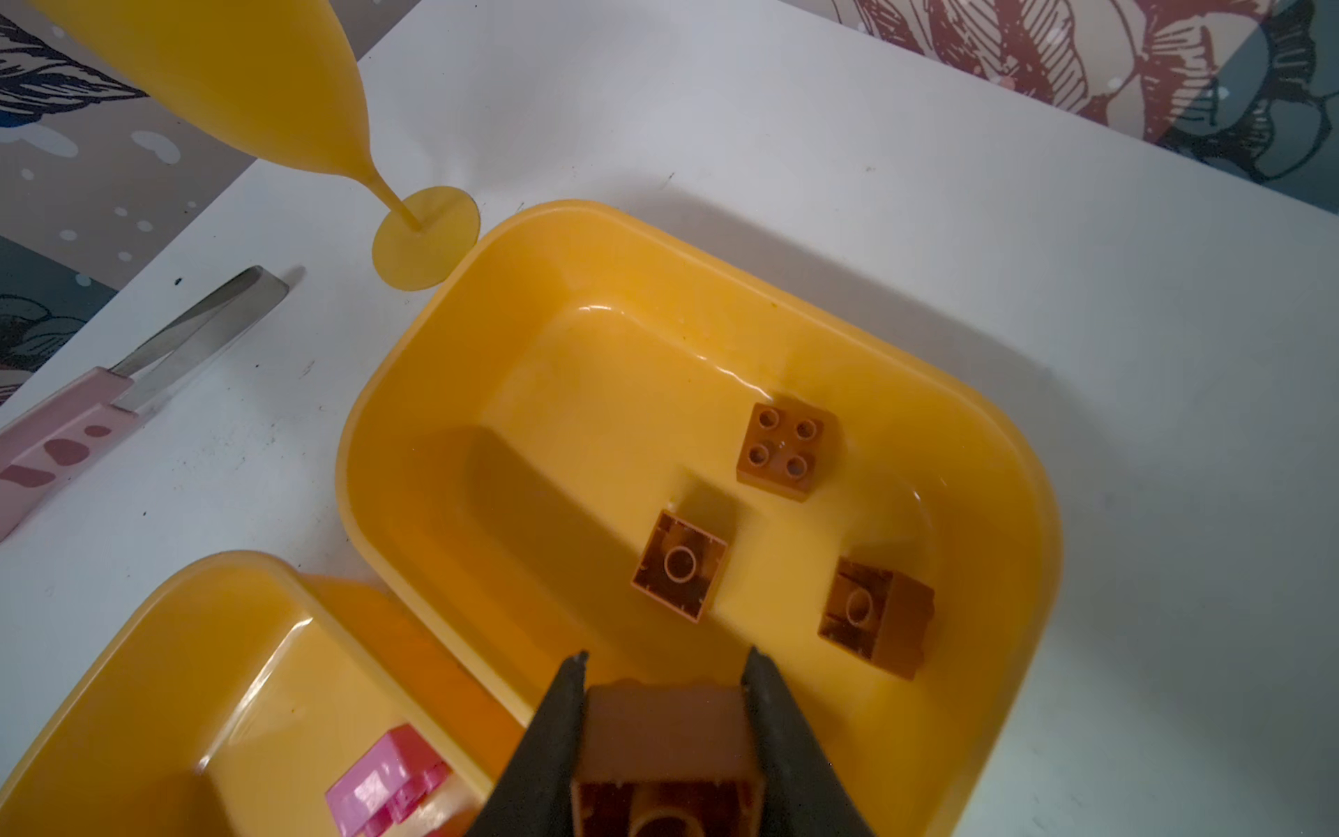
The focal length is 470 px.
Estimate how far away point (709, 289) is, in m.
0.195
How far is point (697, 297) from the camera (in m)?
0.207
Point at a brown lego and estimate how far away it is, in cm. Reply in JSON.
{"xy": [667, 774], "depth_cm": 6.8}
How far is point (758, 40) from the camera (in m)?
0.311
